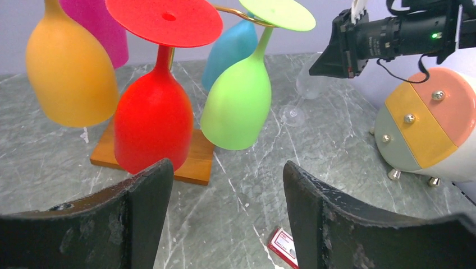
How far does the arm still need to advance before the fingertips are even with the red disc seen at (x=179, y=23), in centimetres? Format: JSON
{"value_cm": 7.6}
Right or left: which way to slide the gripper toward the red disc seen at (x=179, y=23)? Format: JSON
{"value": "left"}
